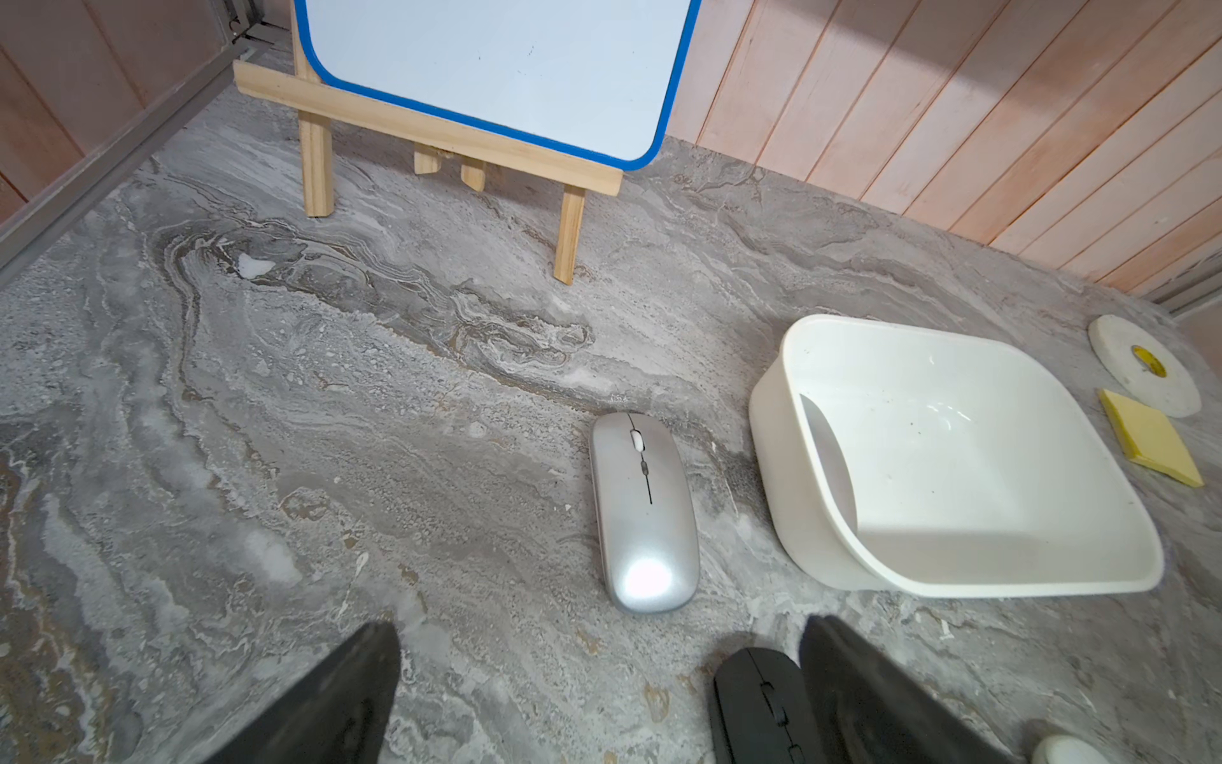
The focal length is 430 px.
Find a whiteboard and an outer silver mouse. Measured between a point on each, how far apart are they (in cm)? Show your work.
Whiteboard: at (554, 72), depth: about 24.5 cm
Outer silver mouse: at (642, 497), depth: about 23.5 cm
Offset in the image plane: about 23.1 cm
Depth offset = 24.5 - 23.5 = 1.0 cm
Distance = sqrt(offset in the image plane^2 + depth offset^2) = sqrt(23.1^2 + 1.0^2) = 23.1 cm
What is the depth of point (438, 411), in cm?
25.7
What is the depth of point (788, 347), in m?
0.25
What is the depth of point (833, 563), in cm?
22.3
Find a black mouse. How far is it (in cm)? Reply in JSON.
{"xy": [761, 712], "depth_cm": 20.1}
